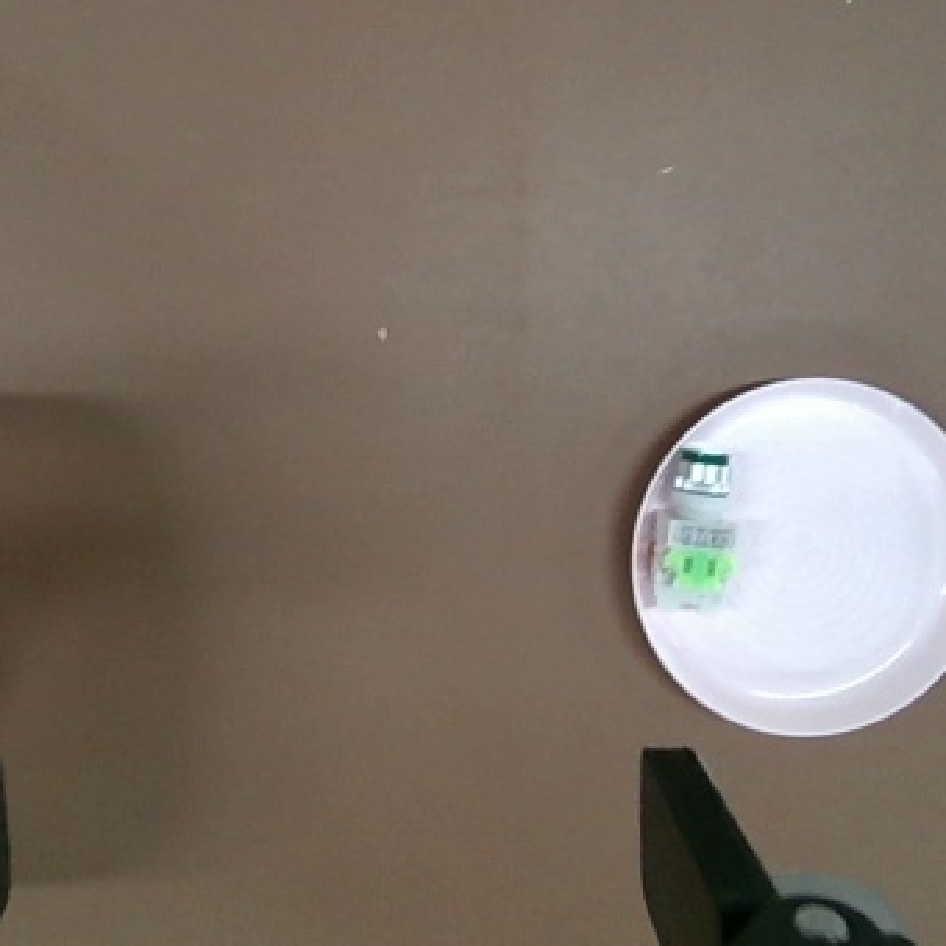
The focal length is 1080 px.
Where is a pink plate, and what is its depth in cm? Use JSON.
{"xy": [866, 599], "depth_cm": 56.5}
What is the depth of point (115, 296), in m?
0.550
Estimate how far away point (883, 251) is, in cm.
55.9
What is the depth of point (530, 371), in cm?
55.8
